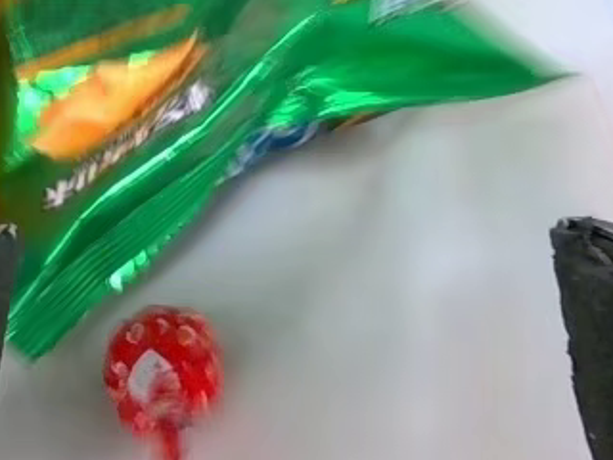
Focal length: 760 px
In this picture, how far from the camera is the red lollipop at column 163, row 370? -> 159 millimetres
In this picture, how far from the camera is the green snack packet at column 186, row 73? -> 167 millimetres
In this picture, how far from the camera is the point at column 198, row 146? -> 160 millimetres
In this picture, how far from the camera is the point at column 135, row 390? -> 156 millimetres
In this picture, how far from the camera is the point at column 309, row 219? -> 194 millimetres
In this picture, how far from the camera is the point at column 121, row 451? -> 149 millimetres
